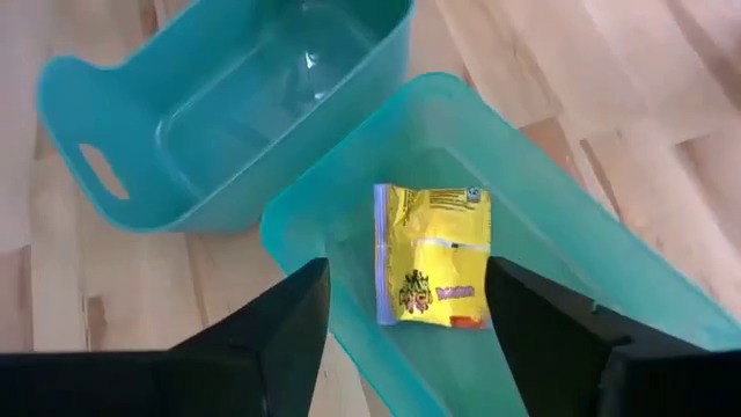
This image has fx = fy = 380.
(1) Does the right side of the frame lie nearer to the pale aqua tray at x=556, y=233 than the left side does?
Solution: Yes.
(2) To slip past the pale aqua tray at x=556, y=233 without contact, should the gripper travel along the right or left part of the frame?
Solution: Left.
